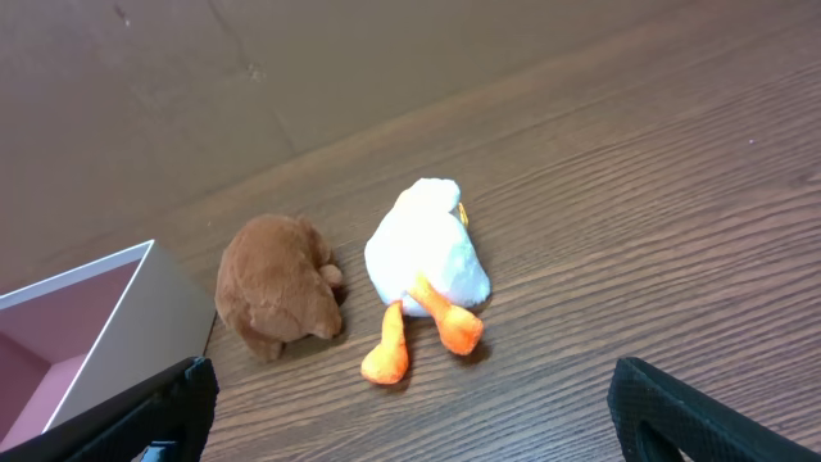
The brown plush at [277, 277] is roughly 9.8 centimeters across.
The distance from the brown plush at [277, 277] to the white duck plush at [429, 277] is 10.5 centimeters.
